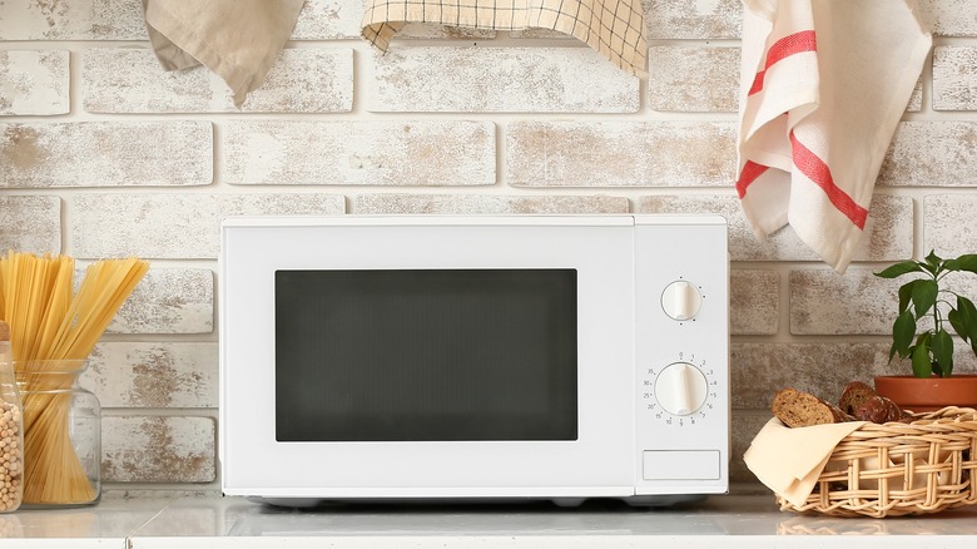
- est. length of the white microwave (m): 0.44
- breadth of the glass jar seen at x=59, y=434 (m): 0.07
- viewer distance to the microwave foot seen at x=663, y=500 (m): 1.44
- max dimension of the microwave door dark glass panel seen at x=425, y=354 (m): 0.26
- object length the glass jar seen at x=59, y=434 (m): 0.13
